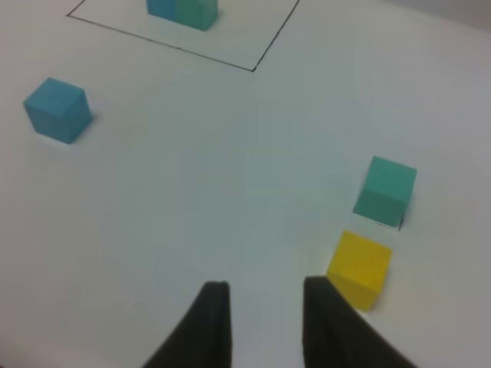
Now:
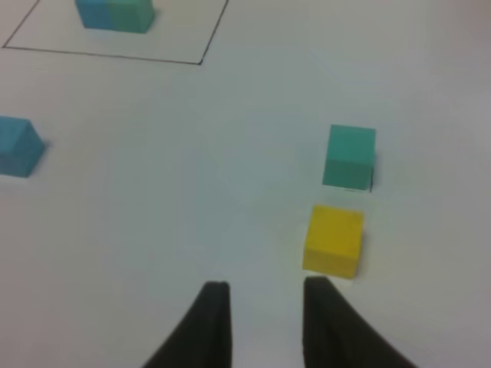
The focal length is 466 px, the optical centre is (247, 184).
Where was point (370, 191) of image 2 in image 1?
[398, 229]
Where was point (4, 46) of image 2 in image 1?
[69, 15]
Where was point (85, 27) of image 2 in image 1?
[149, 13]
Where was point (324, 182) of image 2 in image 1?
[355, 211]
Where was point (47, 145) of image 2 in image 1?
[94, 117]
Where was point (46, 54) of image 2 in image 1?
[108, 31]
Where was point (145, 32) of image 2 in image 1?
[206, 30]
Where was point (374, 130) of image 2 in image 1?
[414, 170]
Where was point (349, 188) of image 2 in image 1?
[379, 221]
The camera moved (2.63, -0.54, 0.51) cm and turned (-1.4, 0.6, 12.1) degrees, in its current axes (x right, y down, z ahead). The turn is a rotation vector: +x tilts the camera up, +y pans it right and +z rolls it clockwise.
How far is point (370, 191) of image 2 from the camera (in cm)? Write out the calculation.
Match in image 1: (398, 229)
Lens distortion: small
Without the rotation = (398, 229) rotated by (1.4, -0.6, -12.1) degrees = (397, 186)
Parallax in x = 397 - 370 = 27 px
Pixels from centre = 397 - 247 = 150 px
Depth = (focal length × move right - pixels from centre × move ahead) / parallax = (466 × 2.63 - 150 × 0.51) / 27 = (1225.58 - 76.5) / 27 = 1149.08 / 27 = 42.6 cm
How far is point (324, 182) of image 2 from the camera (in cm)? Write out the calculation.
Match in image 1: (355, 211)
Lens distortion: small
Without the rotation = (355, 211) rotated by (1.4, -0.6, -12.1) degrees = (352, 177)
Parallax in x = 352 - 324 = 28 px
Pixels from centre = 352 - 247 = 105 px
Depth = (focal length × move right - pixels from centre × move ahead) / parallax = (466 × 2.63 - 105 × 0.51) / 28 = (1225.58 - 53.55) / 28 = 1172.03 / 28 = 41.9 cm
